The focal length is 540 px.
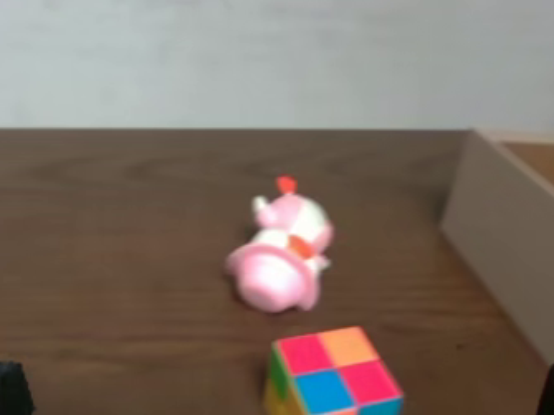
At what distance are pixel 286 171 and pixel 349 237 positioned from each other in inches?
4.81

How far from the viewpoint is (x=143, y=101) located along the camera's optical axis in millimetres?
587

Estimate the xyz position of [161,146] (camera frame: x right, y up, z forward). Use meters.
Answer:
(-0.123, 0.065, 0.570)

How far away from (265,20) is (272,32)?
15mm

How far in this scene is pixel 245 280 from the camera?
355 mm

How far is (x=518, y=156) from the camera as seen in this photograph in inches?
18.70

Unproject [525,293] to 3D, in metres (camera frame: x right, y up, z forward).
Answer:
(0.176, -0.061, 0.381)

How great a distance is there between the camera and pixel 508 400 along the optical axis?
0.331 m

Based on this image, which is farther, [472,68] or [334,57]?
[472,68]

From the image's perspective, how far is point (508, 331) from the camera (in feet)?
1.266

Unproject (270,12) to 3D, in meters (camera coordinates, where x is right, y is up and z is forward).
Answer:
(-0.007, 0.210, 0.574)

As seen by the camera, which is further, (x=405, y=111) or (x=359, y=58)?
(x=405, y=111)

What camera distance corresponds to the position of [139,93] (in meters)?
0.582

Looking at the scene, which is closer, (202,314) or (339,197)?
(202,314)

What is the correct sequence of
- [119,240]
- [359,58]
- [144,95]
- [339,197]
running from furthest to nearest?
[359,58] → [144,95] → [339,197] → [119,240]

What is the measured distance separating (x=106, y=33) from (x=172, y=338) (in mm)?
345

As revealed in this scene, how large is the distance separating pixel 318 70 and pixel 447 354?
1.229ft

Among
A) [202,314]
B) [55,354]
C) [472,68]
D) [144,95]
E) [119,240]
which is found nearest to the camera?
[55,354]

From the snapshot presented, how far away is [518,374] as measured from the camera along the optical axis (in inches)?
13.85

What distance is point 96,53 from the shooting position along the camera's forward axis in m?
0.549

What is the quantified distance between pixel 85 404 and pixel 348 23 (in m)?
0.479

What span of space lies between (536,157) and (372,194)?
0.499 feet

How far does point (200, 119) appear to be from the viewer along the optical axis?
2.023 feet
